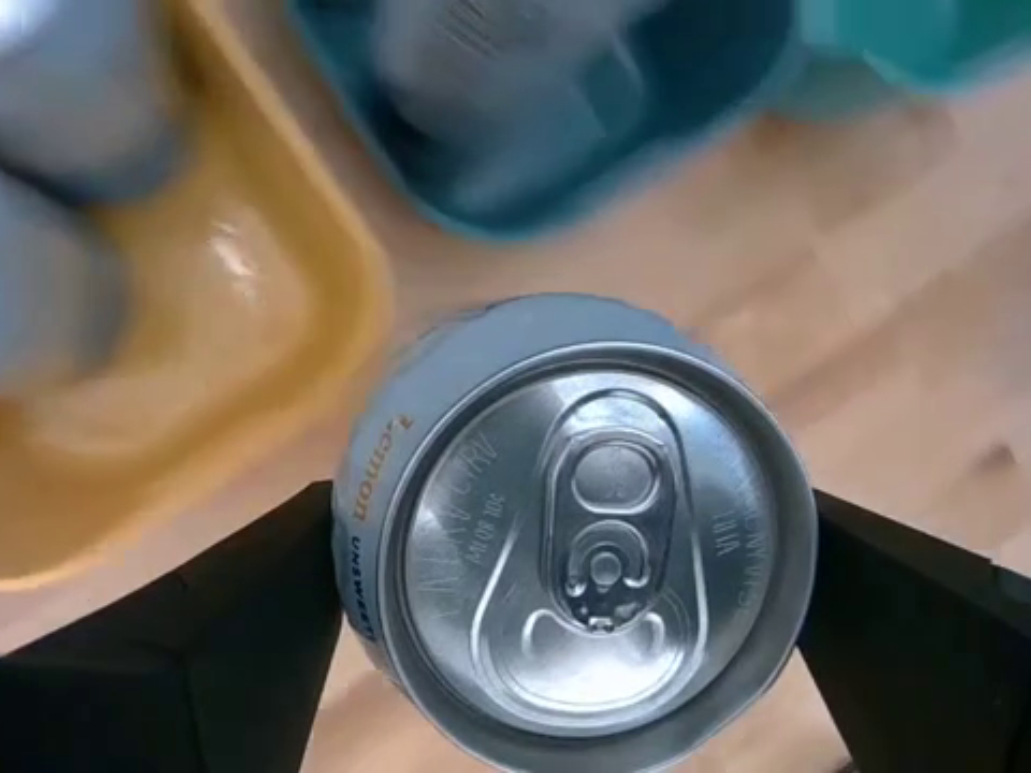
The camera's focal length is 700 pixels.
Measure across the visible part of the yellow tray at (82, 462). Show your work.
Physical size ≈ 14.0 cm
Opposite edges: (11, 587), (299, 137)
Apparent size = √((299 − 11)² + (587 − 137)²) = 534 px
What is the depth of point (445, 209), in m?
0.27
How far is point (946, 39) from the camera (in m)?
0.32
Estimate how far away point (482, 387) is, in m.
0.08
